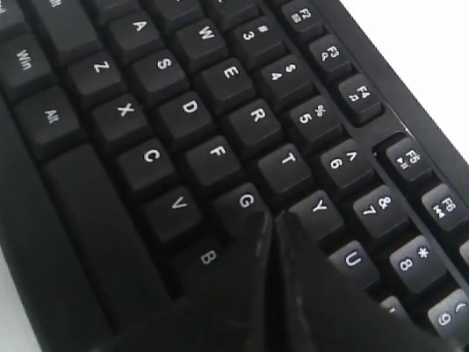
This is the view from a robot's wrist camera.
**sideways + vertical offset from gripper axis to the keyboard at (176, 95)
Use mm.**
Go 33 millimeters to the left and 37 millimeters up.

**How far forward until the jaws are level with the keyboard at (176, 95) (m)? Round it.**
The keyboard at (176, 95): 0.05 meters.

